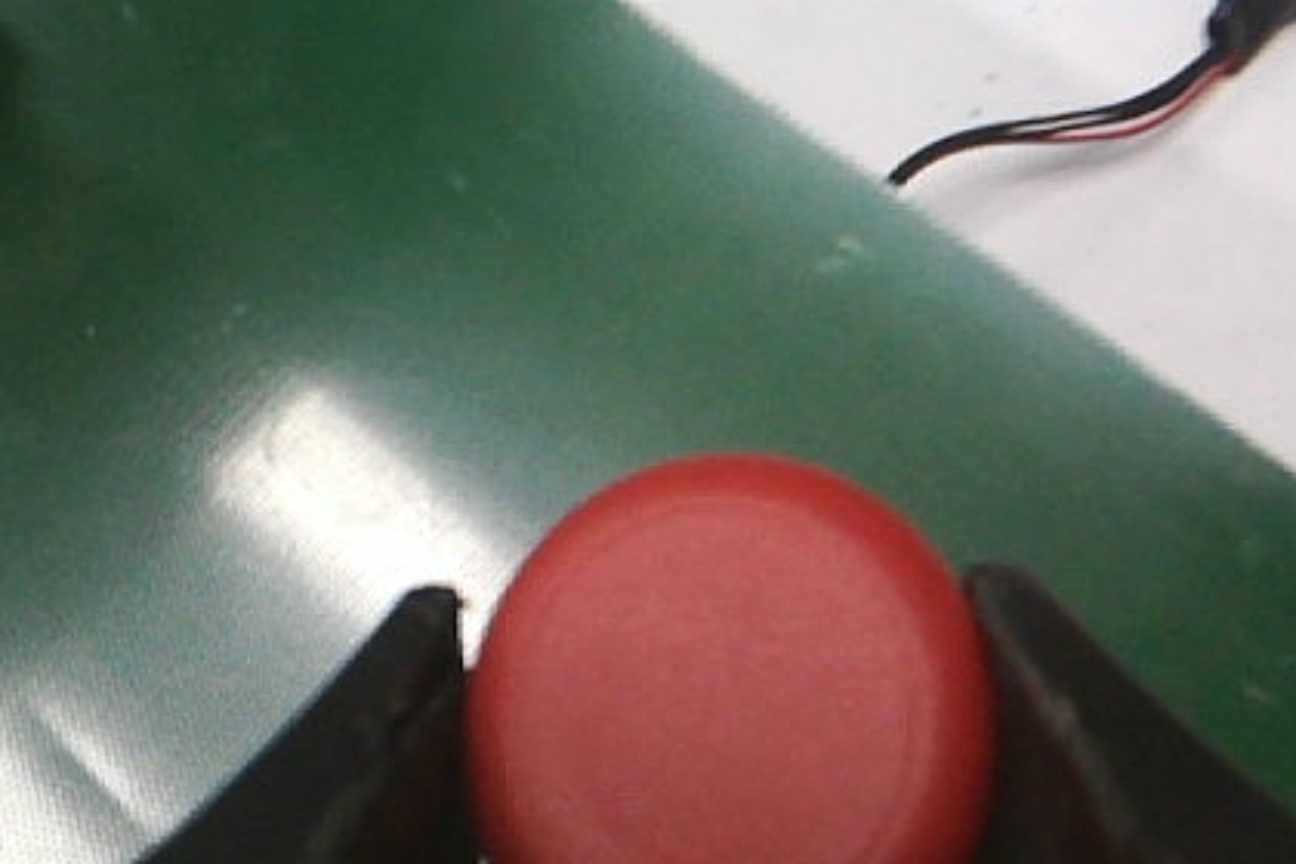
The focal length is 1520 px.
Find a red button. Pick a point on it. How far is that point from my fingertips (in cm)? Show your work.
Where the fingertips would meet: at (744, 699), depth ≈ 11.7 cm
Red button: at (732, 689), depth ≈ 9.9 cm
Forward = object depth - fingertip depth = 9.9 - 11.7 = -1.8 cm
Right of the fingertips ≈ -0.1 cm
Down from the fingertips ≈ -0.5 cm
Distance = √(forward² + right² + down²) = √((-1.8)² + (-0.1)² + (-0.5)²) = 1.9 cm
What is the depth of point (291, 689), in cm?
20.1
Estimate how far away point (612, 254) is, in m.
0.22
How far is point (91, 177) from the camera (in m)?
0.23
